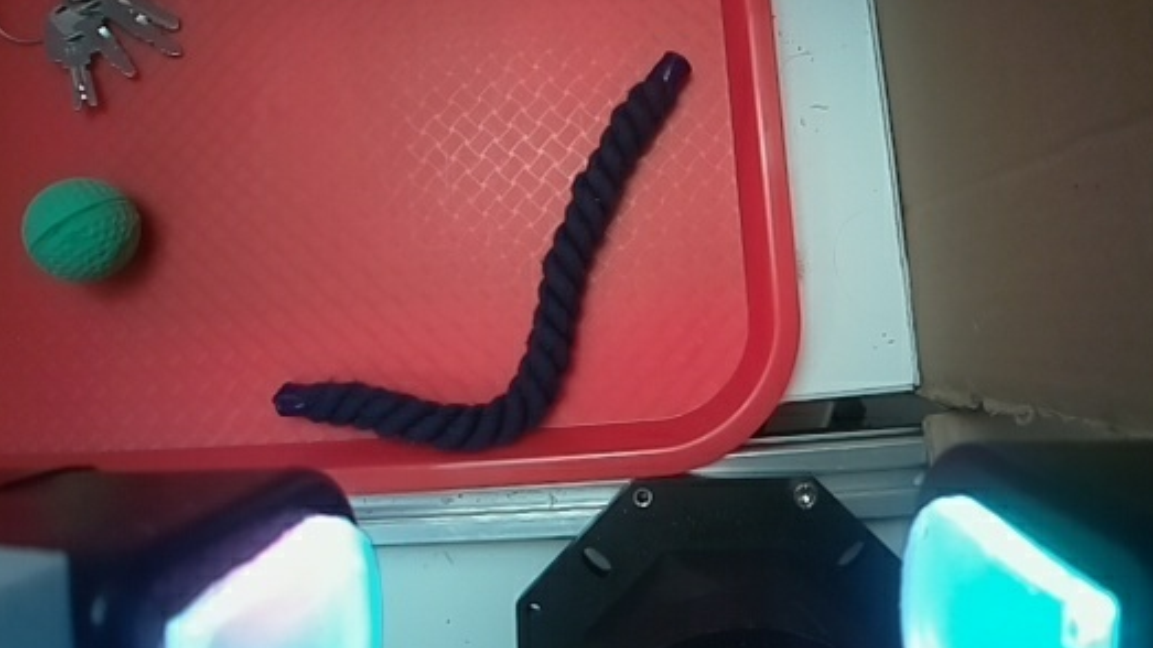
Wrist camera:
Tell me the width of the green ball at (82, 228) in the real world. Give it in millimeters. 40mm
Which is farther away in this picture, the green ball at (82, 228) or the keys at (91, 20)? The keys
